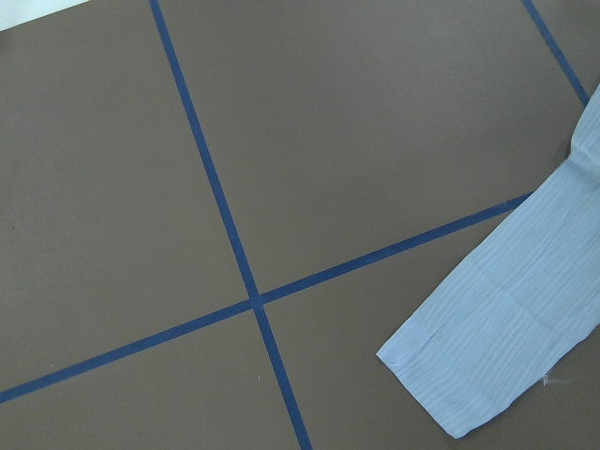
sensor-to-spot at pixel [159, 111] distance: 47.7 centimetres.
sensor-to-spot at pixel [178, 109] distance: 47.7 centimetres.
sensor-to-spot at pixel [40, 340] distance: 42.3 centimetres.
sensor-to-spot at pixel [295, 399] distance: 40.3 centimetres.
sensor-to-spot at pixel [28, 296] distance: 43.3 centimetres.
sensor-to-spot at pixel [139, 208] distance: 45.2 centimetres.
